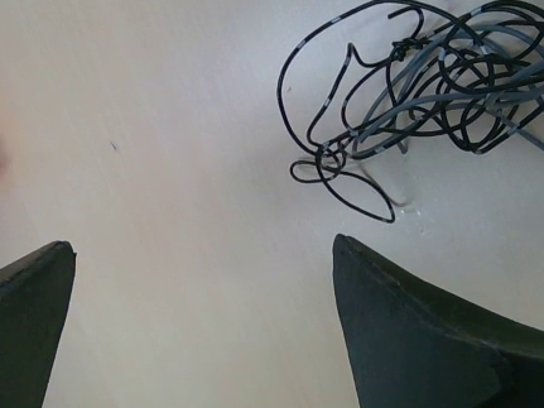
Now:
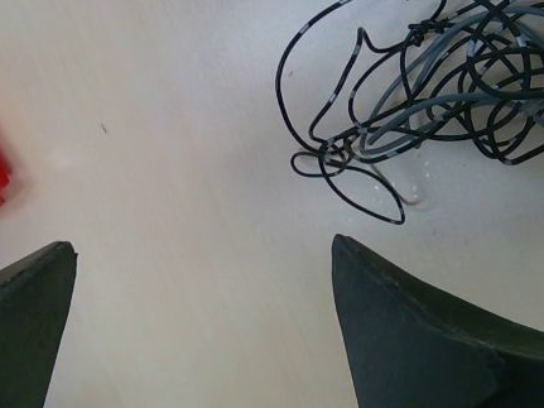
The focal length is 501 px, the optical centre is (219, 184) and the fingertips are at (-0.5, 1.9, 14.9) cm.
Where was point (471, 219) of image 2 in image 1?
[454, 216]
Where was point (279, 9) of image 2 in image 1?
[278, 32]
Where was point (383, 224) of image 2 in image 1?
[376, 223]
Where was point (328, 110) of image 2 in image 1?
[324, 114]
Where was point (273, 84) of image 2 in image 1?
[274, 92]
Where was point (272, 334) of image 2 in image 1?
[274, 341]
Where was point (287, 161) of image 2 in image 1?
[286, 169]
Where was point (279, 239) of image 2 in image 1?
[281, 245]
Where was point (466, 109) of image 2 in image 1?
[442, 110]
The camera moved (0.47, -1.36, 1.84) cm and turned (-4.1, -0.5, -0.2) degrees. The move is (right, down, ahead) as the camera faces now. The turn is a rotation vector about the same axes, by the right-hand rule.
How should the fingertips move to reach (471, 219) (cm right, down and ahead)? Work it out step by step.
Match in image 1: (454, 216)
Lens distortion: small
With the camera's turn undone = (454, 216) rotated by (4.1, 0.5, 0.2) degrees = (459, 181)
Parallax in y = 181 - 219 = -38 px
Pixels from centre = 181 - 184 = -3 px
Depth = (focal length * move down - pixels from centre * move ahead) / parallax = (501 * (-1.36) - (-3) * 1.84) / (-38) = (-681.36 - (-5.52)) / (-38) = -675.84 / (-38) = 17.8 cm
Right of the camera = (x - centre x) * depth / focal length = (471 - 219) * 17.8 / 501 = 9.0 cm
Down from the camera = (y - centre y) * depth / focal length = (219 - 184) * 17.8 / 501 = 1.2 cm
Offset = (right, down, depth) - fingertips = (9.0, 1.2, 17.8) - (-0.5, 1.9, 14.9) = (9.5, -0.7, 2.9) cm
Would closing now pinch that exact spot? no
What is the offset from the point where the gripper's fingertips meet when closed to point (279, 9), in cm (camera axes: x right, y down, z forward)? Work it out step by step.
Match in image 1: (278, 32)
Lens distortion: small
With the camera's turn undone = (278, 32) rotated by (4.1, 0.5, 0.2) degrees = (285, -8)
Parallax in y = -8 - 9 = -17 px
Pixels from centre = -8 - 184 = -192 px
Depth = (focal length * move down - pixels from centre * move ahead) / parallax = (501 * (-1.36) - (-192) * 1.84) / (-17) = (-681.36 - (-353.28)) / (-17) = -328.08 / (-17) = 19.3 cm
Right of the camera = (x - centre x) * depth / focal length = (279 - 219) * 19.3 / 501 = 2.3 cm
Down from the camera = (y - centre y) * depth / focal length = (9 - 184) * 19.3 / 501 = -6.7 cm
Offset = (right, down, depth) - fingertips = (2.3, -6.7, 19.3) - (-0.5, 1.9, 14.9) = (2.8, -8.6, 4.4) cm
Would closing now pinch that exact spot? no
